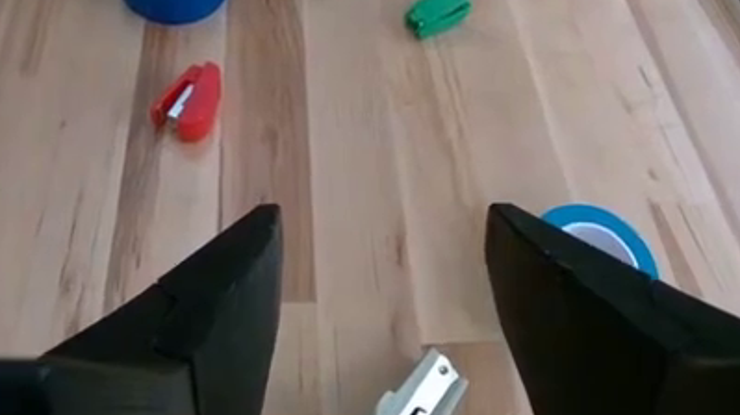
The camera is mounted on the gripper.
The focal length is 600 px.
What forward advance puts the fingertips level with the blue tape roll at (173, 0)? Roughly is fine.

About 23 cm.

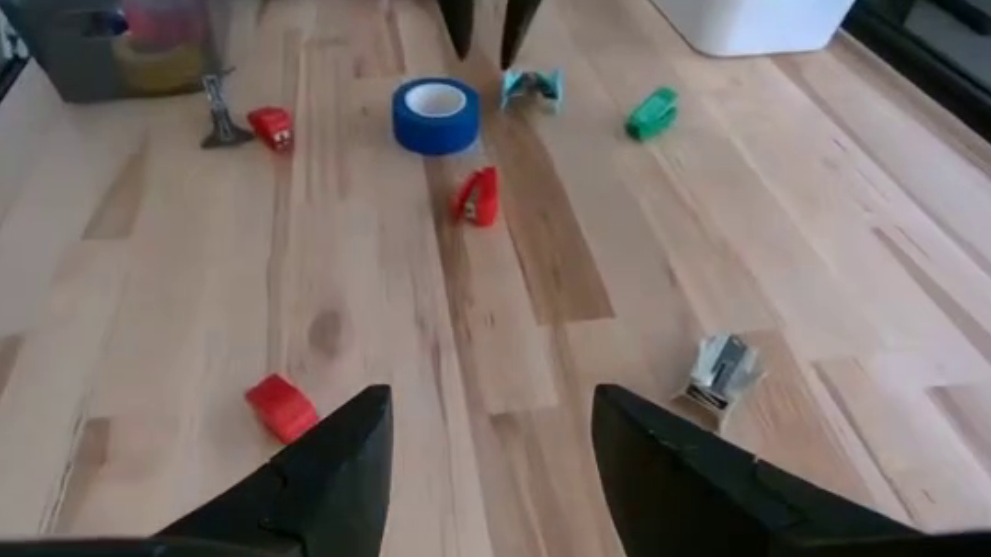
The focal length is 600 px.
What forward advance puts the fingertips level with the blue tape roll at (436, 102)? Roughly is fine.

About 36 cm.

